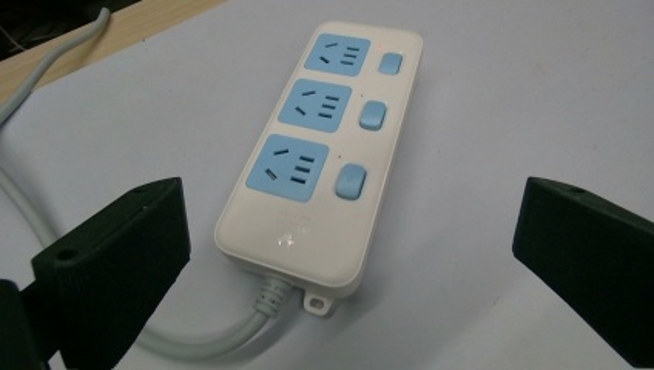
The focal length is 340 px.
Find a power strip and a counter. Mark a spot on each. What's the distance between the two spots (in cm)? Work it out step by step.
Power strip: at (324, 154), depth ≈ 16.9 cm
Counter: at (500, 93), depth ≈ 21.6 cm
Difference in the image plane ≈ 12.2 cm
Depth difference = 21.6 − 16.9 = 4.7 cm
Total distance = √(difference in the image plane² + depth difference²) = √(12.2² + 4.7²) = 13.1 cm
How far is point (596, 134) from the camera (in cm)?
19.5
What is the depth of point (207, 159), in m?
0.211
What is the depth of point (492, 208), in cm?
17.8
